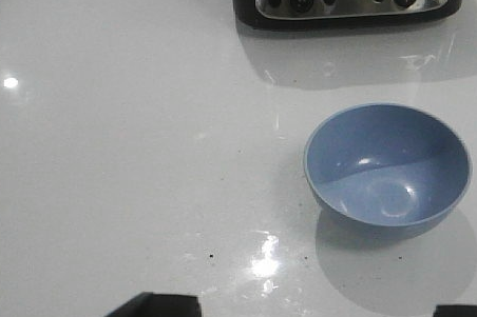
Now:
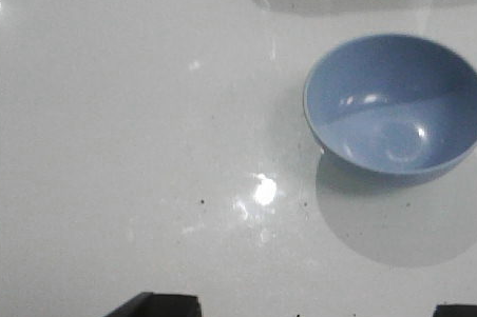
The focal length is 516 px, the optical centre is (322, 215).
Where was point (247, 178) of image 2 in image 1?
[253, 235]
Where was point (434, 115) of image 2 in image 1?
[421, 175]
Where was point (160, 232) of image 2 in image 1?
[171, 284]
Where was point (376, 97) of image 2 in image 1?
[369, 160]
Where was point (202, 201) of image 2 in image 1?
[210, 256]
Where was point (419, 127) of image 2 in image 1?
[408, 186]
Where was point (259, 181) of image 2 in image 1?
[263, 237]
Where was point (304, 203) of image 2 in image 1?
[305, 257]
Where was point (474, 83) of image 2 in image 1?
[456, 147]
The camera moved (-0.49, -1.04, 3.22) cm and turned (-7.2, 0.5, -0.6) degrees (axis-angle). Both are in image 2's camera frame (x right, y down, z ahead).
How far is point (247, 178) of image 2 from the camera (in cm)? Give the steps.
Match in image 1: (253, 235)
Lens distortion: small
Without the rotation = (253, 235) rotated by (7.2, -0.5, 0.6) degrees = (248, 169)
Disparity in y = 169 - 178 = -9 px, too small to triangulate
Depth ≈ 40.5 cm
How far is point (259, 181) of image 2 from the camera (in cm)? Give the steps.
Match in image 1: (263, 237)
Lens distortion: small
Without the rotation = (263, 237) rotated by (7.2, -0.5, 0.6) degrees = (258, 171)
Disparity in y = 171 - 181 = -10 px
Pixels from centre = 171 - 215 = -44 px
Depth = (focal length × move down - pixels from centre × move ahead) / disparity = (516 × (-1.04) - (-44) × 3.22) / (-10) = (-536.64 - (-141.68)) / (-10) = -394.96 / (-10) = 39.5 cm
